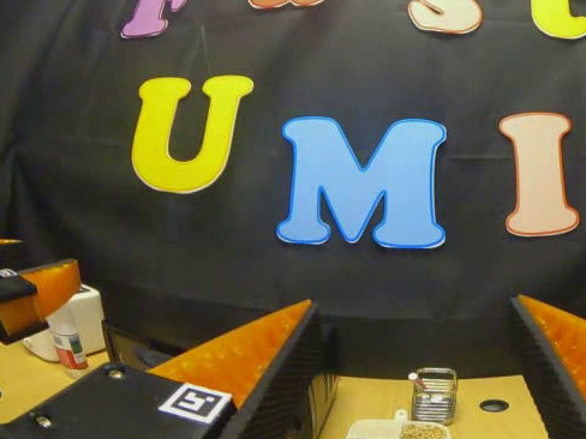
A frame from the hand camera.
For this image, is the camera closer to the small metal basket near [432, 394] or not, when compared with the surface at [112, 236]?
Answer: yes
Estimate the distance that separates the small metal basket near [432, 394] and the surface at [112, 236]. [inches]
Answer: 32.7
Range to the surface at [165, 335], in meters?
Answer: 0.904
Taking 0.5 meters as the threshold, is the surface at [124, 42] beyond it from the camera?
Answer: yes
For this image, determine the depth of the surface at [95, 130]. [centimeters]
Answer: 97.0
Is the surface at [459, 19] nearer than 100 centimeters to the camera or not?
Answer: yes
